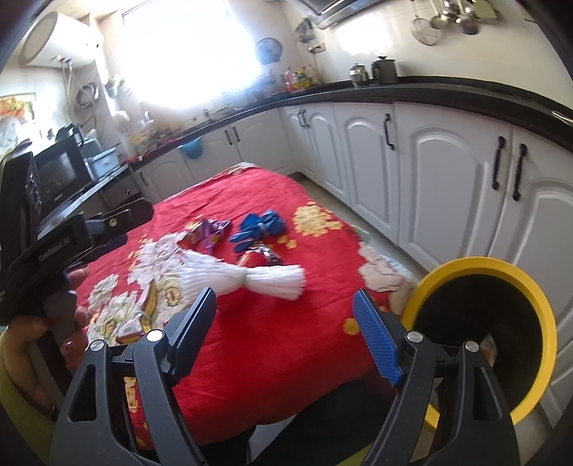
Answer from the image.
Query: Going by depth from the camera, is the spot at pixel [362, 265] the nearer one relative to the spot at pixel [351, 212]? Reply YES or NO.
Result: YES
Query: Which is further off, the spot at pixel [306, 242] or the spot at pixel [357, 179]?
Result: spot at pixel [357, 179]
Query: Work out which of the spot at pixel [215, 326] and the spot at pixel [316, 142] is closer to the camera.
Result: spot at pixel [215, 326]
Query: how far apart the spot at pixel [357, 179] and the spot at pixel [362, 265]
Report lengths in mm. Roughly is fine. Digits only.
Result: 839
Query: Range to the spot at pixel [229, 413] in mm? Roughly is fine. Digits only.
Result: 161
